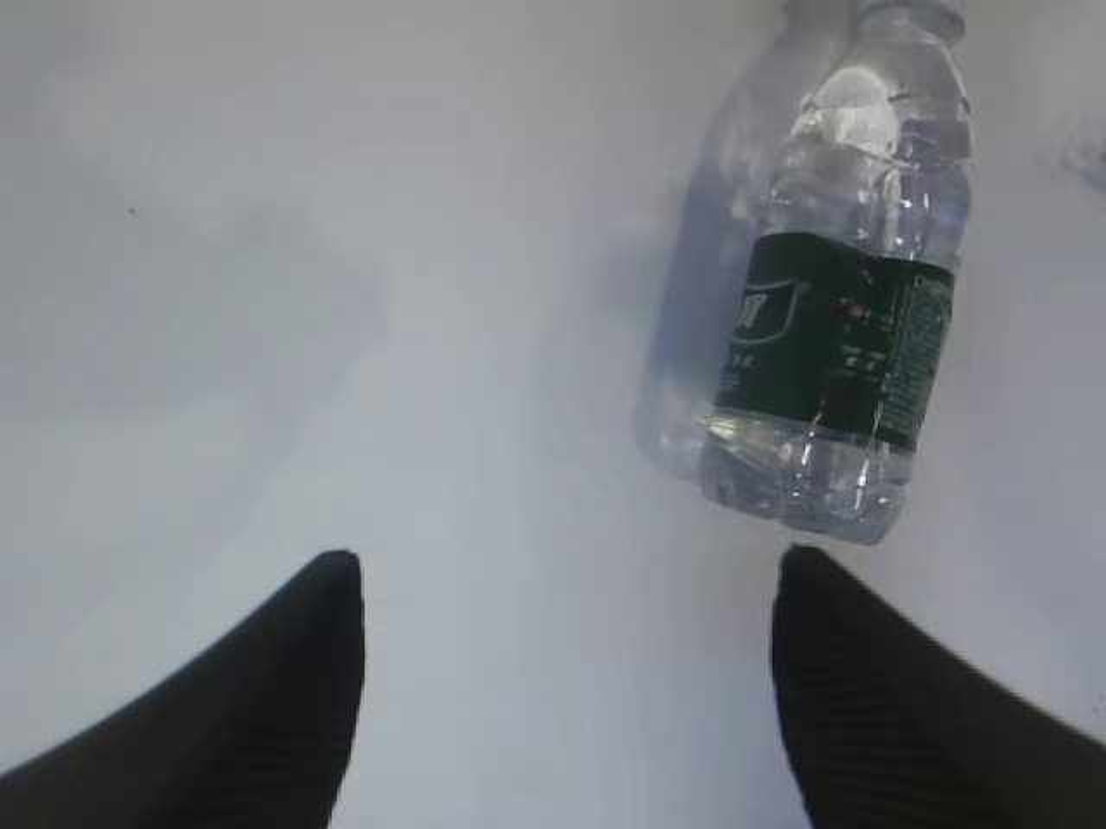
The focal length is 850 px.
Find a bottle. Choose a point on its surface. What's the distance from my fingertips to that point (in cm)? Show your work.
Where the fingertips would meet: at (569, 611), depth ~ 12.0 cm
Bottle: at (847, 301), depth ~ 23.7 cm
Ahead = object depth - fingertip depth = 23.7 - 12.0 = 11.7 cm
Right of the fingertips ~ 7.9 cm
Down from the fingertips ~ -5.6 cm
Straight-line distance = sqrt(ahead**2 + right**2 + down**2) = sqrt(11.7**2 + 7.9**2 + (-5.6)**2) = 15.2 cm
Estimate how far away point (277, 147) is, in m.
0.291
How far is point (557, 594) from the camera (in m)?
0.288
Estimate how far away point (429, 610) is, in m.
0.286
